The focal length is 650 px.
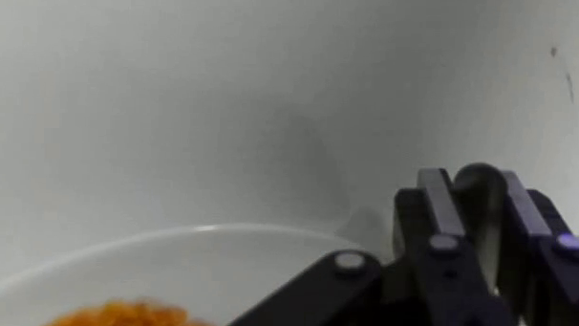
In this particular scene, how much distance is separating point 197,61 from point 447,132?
7.2 centimetres

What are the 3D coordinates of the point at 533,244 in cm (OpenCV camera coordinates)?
(4.9, 1.6, 12.7)

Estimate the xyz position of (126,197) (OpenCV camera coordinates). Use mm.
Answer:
(-34, 7, 142)

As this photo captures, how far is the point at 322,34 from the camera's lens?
0.16m

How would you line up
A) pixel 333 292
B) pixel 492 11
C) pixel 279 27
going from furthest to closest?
1. pixel 492 11
2. pixel 279 27
3. pixel 333 292

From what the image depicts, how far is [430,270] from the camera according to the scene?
0.370 ft

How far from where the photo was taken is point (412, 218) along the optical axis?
141 millimetres

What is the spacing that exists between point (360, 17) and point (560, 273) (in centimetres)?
8.0

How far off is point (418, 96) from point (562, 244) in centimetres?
6.3

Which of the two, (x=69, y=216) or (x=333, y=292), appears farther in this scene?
(x=69, y=216)

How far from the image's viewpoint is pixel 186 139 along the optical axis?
146 millimetres

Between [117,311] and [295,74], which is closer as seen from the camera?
[117,311]

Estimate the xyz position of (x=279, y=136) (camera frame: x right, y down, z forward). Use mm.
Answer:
(-2, -6, 155)

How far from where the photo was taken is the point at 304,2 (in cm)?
15.5

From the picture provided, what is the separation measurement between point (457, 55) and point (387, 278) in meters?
0.08

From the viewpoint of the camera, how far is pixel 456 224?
0.13m

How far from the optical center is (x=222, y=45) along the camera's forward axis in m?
0.15

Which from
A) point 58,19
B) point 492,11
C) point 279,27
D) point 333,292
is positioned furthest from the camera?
point 492,11

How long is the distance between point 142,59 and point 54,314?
5.3cm

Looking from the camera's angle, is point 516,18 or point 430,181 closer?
point 430,181

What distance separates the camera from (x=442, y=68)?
174 millimetres

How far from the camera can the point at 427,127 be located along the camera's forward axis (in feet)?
0.57

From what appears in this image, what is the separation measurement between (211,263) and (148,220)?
1.6cm
